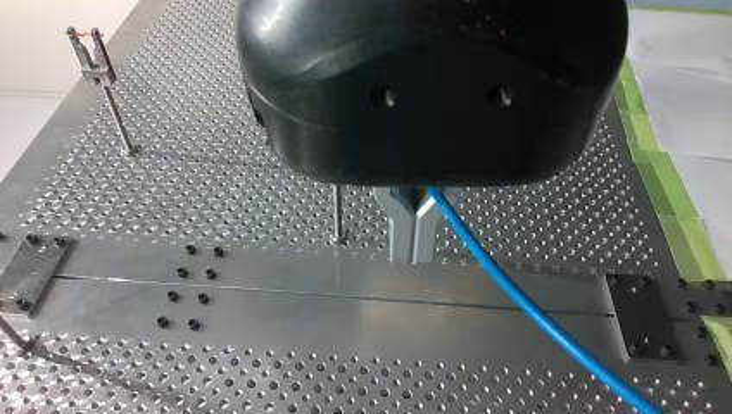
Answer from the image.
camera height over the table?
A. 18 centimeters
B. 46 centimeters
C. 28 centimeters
B
